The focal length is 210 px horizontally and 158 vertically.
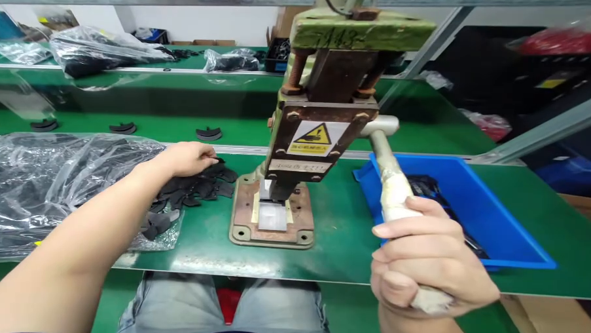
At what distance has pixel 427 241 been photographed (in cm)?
18.9

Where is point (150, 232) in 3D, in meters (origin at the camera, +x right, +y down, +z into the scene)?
(-0.275, 0.168, 0.331)

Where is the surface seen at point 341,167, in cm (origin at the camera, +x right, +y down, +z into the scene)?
(11.2, 0.5, 62.4)

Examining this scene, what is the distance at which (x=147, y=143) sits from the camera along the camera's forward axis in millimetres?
482

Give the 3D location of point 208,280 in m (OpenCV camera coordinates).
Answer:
(-0.217, 0.398, 0.462)

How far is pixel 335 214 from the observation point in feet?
1.659

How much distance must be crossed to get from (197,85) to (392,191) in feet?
3.896

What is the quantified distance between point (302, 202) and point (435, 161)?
41.9 centimetres

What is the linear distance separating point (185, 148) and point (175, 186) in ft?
0.529

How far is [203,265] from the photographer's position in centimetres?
32.2

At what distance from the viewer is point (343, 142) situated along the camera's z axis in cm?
24.9

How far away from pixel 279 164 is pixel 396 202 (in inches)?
5.10

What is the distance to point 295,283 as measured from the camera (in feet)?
1.647

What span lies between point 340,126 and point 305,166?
7.8 centimetres

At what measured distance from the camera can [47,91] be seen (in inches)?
53.85

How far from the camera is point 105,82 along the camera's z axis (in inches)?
35.85

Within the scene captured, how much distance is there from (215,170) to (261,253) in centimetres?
28.7

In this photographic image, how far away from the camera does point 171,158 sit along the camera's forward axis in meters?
0.315
